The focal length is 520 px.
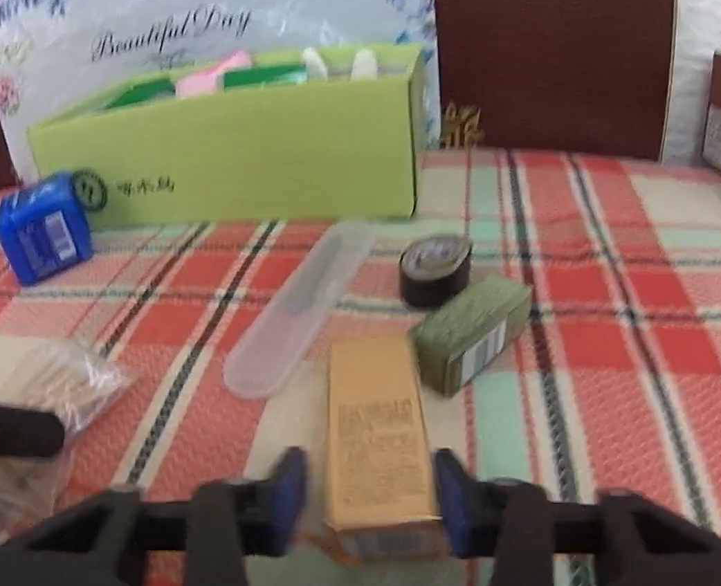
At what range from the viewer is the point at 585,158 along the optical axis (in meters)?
0.391

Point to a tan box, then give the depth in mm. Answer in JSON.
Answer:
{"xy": [376, 433], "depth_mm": 139}

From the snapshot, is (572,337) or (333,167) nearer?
(572,337)

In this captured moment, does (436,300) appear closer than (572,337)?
No

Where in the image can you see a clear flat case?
(297, 315)

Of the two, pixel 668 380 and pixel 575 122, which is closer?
pixel 668 380

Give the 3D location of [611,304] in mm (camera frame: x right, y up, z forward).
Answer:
(125, -4, 236)

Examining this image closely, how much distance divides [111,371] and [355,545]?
149 mm

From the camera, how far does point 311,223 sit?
1.057 ft

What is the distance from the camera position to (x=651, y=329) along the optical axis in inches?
8.61

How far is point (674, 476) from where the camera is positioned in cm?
15.1

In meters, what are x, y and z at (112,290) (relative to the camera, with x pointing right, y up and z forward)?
(-0.146, 0.003, 0.279)

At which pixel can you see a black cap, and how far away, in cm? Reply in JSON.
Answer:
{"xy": [435, 270], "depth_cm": 24.4}

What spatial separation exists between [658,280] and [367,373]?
0.616ft

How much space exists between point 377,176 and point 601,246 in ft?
0.453

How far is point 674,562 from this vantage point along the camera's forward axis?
56 millimetres

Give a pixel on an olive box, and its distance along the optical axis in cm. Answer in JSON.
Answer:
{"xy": [470, 333], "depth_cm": 19.7}

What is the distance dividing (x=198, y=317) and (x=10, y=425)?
12.5 centimetres

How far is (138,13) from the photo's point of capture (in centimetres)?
40.2

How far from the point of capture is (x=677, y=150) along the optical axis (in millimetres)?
409

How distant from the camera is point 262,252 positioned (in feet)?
0.981
